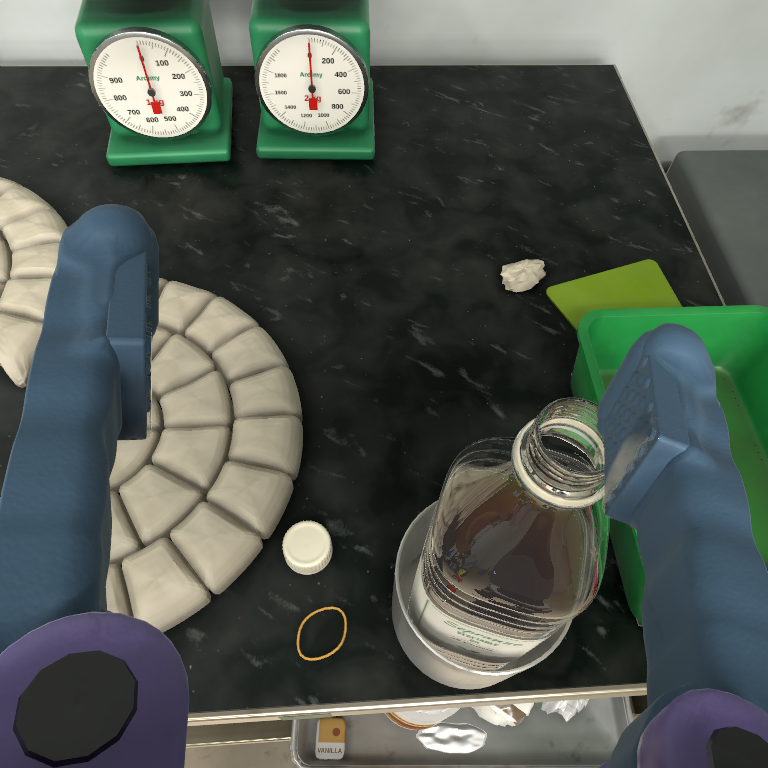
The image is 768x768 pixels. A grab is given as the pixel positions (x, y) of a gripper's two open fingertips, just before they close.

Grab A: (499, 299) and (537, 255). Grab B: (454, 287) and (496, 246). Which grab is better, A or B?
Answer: A

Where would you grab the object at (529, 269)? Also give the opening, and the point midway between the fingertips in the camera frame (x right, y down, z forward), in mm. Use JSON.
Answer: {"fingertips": [[500, 254], [542, 305]], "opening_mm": 75, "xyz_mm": [137, -105, 612]}

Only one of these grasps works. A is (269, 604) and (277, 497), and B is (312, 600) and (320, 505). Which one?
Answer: B

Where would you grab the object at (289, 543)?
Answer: [[270, 561], [345, 540]]

